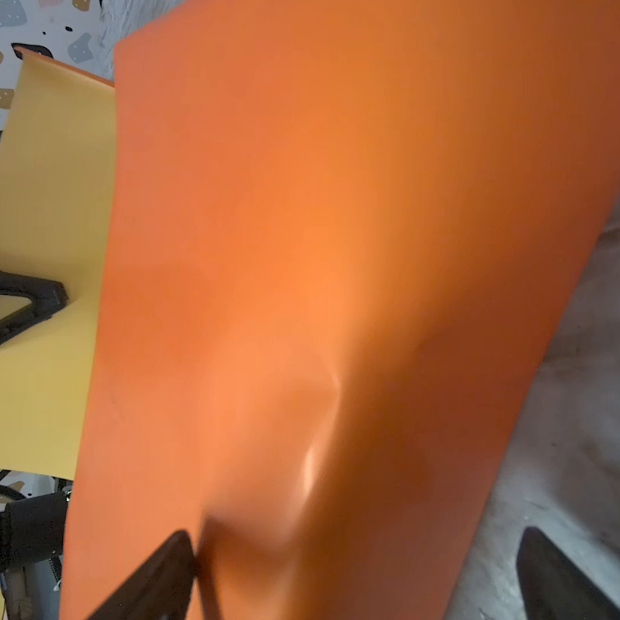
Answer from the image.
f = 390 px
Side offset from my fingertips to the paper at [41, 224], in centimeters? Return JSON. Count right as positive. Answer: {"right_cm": -17.5}
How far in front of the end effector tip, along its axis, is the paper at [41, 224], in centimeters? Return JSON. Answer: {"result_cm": 14.9}
